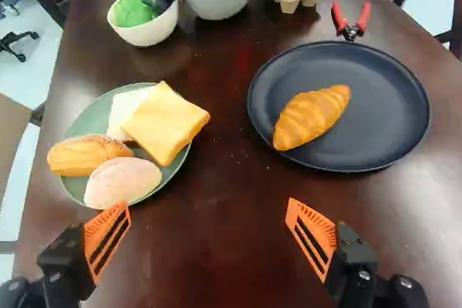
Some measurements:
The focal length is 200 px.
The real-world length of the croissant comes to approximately 0.128 m.
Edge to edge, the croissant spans 0.068 m.
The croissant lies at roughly 0.267 m from the camera.
